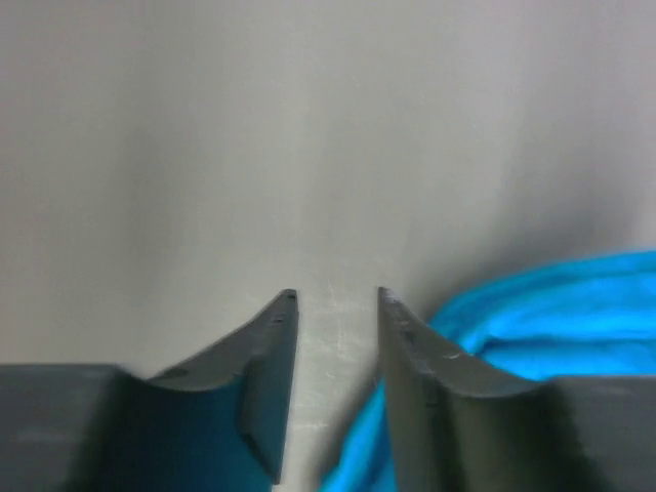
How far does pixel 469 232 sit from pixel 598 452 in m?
0.324

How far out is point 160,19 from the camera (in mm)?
251

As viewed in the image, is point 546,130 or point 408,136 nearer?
point 408,136

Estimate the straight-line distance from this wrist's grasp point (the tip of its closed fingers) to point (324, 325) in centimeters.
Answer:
14.9

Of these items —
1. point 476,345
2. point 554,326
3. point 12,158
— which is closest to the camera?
point 12,158

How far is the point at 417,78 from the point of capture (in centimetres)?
31.8

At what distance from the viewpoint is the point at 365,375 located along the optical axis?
1.000 ft

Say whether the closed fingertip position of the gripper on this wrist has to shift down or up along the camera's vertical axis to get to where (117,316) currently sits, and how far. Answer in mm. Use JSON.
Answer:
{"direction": "down", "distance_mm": 24}

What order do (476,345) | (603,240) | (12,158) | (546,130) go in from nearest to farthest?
(12,158) → (476,345) → (546,130) → (603,240)

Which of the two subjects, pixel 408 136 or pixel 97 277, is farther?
pixel 408 136

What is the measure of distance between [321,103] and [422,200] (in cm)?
10.9

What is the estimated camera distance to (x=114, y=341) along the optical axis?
24.4 centimetres

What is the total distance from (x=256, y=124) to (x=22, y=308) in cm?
18.0

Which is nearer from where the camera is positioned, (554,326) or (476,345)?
(476,345)

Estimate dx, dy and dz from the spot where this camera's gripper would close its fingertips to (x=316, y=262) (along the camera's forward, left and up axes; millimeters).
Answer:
(140, 13, 7)

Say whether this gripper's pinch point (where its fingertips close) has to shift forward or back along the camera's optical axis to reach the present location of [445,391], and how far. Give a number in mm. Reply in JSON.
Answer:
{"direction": "back", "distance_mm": 94}

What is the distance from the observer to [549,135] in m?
0.369

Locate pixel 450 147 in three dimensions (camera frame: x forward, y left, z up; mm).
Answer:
(330, -97, 82)

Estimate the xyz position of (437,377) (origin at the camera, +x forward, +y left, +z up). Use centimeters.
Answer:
(6.8, -1.8, -2.2)

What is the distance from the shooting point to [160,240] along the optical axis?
0.253m

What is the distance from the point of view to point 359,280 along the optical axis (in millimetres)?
302

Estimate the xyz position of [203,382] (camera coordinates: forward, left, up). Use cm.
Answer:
(6.6, 2.1, -2.2)

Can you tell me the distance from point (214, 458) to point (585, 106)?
45.1 centimetres

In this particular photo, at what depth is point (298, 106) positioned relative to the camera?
0.284m

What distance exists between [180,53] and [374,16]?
148mm

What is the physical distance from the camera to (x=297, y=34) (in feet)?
0.928

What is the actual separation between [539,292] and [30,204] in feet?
1.188
